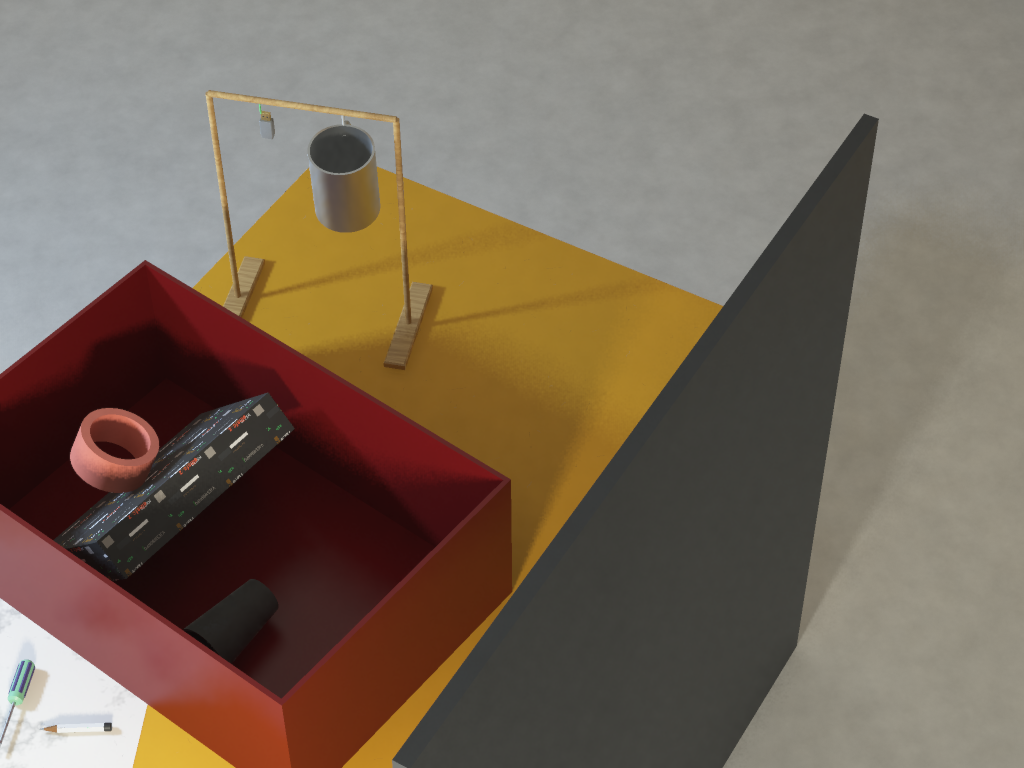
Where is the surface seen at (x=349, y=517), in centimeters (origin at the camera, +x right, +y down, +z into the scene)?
(-20.9, 17.2, 278.1)

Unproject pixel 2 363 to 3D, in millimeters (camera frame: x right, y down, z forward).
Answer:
(-927, -37, 3937)

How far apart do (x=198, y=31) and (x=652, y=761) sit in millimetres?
2245

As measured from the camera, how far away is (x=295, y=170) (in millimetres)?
4281

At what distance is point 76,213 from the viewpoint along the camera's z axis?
420.2 cm

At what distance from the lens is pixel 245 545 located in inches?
108.35

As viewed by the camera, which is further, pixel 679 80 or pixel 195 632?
pixel 679 80

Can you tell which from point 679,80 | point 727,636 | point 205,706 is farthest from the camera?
point 679,80

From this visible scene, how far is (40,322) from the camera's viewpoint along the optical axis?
157.72 inches

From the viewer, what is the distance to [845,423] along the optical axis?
3.826m

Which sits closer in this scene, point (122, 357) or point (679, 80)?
point (122, 357)

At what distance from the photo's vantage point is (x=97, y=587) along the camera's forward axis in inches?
97.12

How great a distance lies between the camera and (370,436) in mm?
2681

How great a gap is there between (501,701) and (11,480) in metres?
0.857

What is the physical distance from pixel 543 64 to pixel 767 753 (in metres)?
1.706

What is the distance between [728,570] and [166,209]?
1.737 meters

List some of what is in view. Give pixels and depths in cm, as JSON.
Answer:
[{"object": "mug", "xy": [344, 177], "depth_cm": 270.9}, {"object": "pencil", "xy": [80, 727], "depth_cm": 256.2}]

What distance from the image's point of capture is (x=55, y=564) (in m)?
2.508
